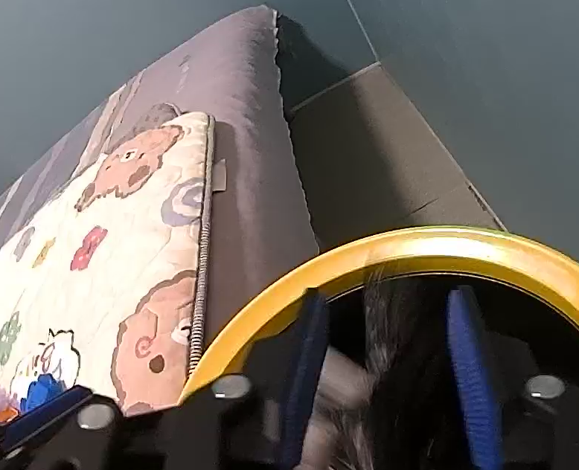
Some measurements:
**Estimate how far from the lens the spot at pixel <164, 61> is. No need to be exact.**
Around 59 inches.

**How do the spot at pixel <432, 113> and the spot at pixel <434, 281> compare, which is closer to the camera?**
The spot at pixel <434, 281>.

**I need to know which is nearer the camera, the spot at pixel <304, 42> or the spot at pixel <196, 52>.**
The spot at pixel <196, 52>.

